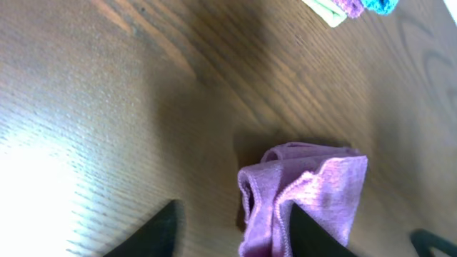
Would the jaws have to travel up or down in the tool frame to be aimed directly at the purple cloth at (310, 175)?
You'd move down.
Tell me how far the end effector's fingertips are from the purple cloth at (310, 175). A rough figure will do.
It measures 5 in.
